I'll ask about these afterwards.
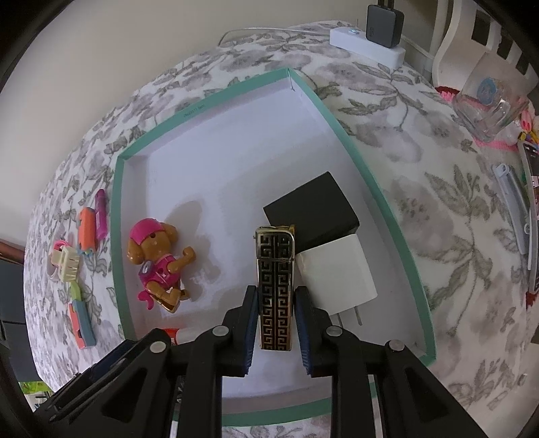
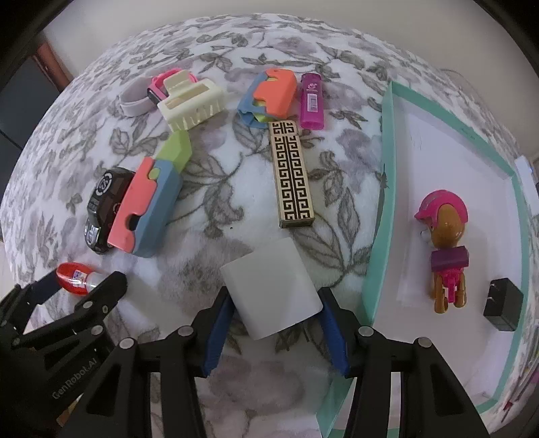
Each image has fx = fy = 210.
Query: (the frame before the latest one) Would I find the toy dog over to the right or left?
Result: left
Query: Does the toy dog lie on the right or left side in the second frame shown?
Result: right
